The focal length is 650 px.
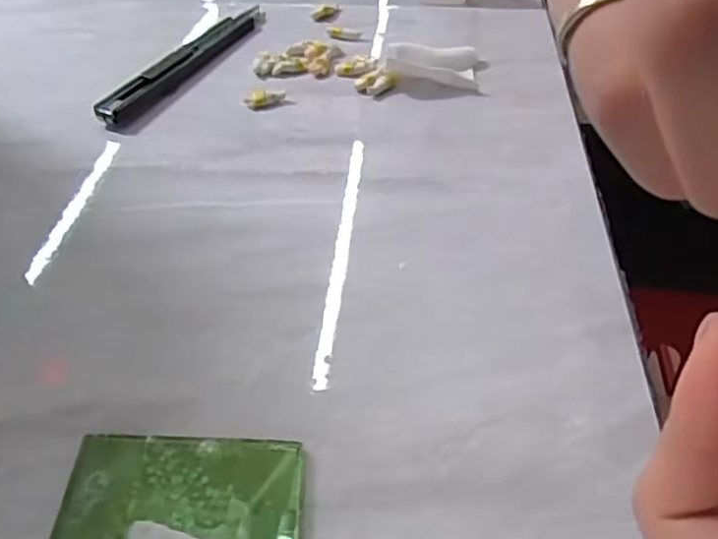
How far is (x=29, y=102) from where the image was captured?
335 millimetres

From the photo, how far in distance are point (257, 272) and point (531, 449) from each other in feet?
0.381

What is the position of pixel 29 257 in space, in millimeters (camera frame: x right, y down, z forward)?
(-127, -5, 257)

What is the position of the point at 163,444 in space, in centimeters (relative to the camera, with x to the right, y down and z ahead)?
(-5.7, 5.1, 19.4)

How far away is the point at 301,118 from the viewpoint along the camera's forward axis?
0.321 meters

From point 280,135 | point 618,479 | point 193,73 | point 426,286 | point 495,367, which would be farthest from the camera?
point 193,73

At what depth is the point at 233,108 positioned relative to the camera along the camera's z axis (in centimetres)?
33.0

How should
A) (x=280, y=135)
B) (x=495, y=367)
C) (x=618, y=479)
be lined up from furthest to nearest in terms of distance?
1. (x=280, y=135)
2. (x=495, y=367)
3. (x=618, y=479)

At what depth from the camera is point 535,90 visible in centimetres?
33.3

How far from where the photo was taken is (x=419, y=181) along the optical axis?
11.16 inches

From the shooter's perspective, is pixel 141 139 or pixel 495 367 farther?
pixel 141 139

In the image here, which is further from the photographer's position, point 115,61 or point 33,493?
point 115,61

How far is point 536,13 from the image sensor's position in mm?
399

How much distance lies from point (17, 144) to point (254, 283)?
0.153m

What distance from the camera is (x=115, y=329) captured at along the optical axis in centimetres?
22.9

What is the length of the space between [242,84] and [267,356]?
18.0 centimetres

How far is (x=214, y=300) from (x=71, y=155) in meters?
0.119

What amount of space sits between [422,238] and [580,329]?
2.79 inches

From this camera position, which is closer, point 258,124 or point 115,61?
point 258,124

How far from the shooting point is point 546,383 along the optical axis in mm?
208

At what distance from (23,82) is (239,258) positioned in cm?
19.1

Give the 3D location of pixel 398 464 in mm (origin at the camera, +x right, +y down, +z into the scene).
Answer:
(12, 57, 191)

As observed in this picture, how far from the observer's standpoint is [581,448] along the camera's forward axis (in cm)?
19.2
